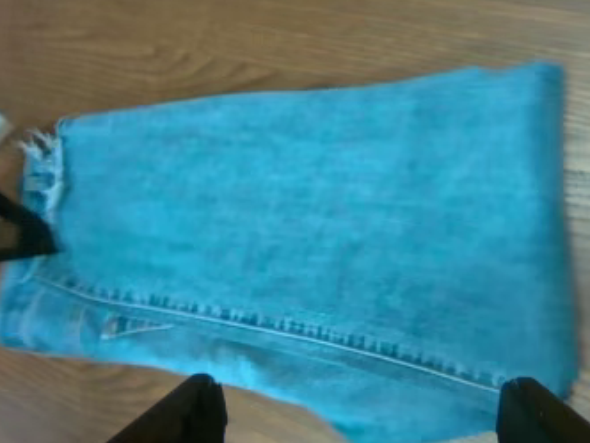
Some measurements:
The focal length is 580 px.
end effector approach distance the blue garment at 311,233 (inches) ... 12.6
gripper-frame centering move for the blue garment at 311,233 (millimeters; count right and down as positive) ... (-38, 140)
